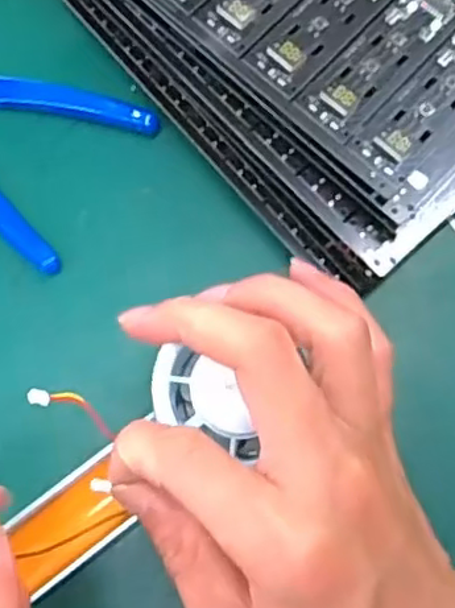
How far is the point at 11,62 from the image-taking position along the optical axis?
341 millimetres

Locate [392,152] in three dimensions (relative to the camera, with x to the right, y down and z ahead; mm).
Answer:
(57, -52, 263)

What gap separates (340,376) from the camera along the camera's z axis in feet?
0.745

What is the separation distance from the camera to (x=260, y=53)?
0.274m

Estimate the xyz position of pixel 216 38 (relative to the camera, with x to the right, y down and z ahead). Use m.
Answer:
(-0.004, -0.098, 0.276)

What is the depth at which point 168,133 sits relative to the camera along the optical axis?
1.099 ft

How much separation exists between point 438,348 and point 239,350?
0.389 feet

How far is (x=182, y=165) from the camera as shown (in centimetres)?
33.1

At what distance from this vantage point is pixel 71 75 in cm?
34.0

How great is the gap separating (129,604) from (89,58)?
0.229 meters

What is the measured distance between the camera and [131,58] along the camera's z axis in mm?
324

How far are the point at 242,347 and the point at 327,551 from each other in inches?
2.30

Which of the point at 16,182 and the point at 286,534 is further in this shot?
the point at 16,182

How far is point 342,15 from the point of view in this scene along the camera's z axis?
0.918ft

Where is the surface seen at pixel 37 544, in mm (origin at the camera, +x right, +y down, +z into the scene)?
(-66, 83, 272)

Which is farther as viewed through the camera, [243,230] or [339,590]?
[243,230]

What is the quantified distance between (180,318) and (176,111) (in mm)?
125

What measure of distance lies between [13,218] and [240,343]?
0.457ft

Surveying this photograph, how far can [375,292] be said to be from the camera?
318 mm

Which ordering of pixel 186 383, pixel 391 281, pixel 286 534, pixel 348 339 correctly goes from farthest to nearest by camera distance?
pixel 391 281, pixel 186 383, pixel 348 339, pixel 286 534

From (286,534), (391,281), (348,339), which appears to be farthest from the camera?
(391,281)

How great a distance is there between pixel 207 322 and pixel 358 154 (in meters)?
0.087

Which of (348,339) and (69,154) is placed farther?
(69,154)
